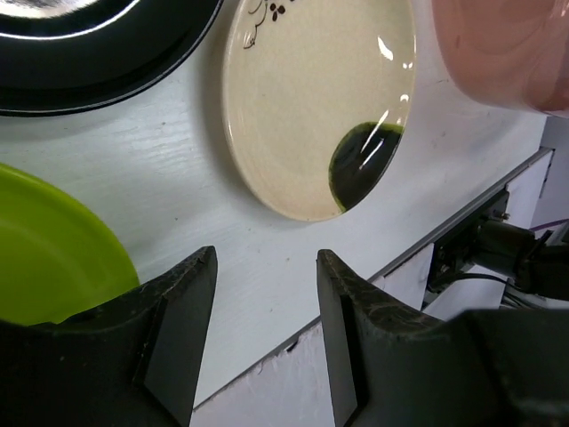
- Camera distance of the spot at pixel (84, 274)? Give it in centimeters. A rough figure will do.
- around 14 cm
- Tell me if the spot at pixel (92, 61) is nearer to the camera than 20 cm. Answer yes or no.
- yes
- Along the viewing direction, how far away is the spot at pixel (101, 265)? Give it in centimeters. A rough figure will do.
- around 14 cm
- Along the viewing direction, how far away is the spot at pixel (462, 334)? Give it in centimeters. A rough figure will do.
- around 4 cm
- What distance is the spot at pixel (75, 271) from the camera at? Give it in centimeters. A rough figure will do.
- around 14 cm
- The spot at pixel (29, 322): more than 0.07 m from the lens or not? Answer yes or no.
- yes
